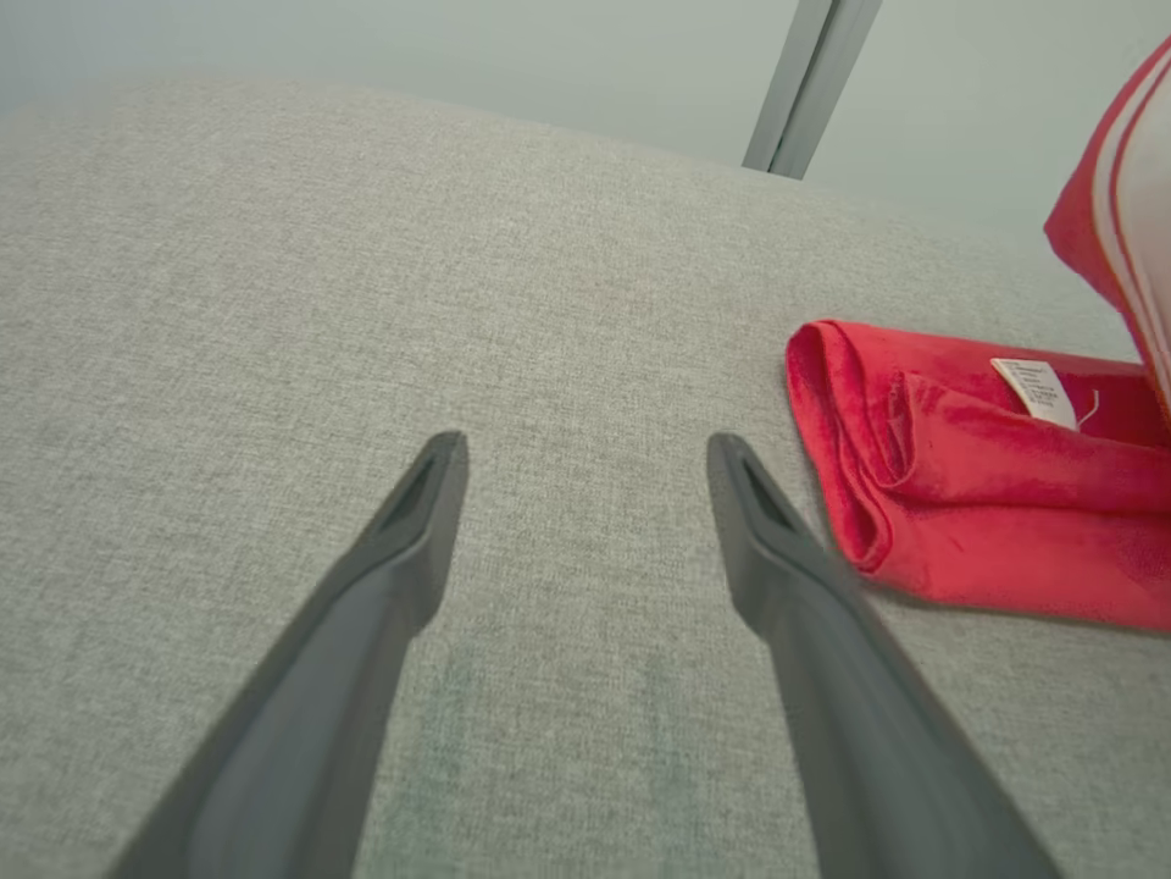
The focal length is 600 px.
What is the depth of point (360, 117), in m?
0.339
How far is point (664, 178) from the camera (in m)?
0.346
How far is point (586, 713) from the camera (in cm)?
13.9
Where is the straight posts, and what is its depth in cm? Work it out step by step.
Location: (802, 88)
Endpoints: (776, 68), (839, 94)
Apparent span = √((839 − 776)² + (94 − 68)²) = 68 px
Real span ≈ 7.4 cm
Distance = focal length × real span ÷ apparent span = 600 × 7.4 ÷ 68 = 65.3 cm
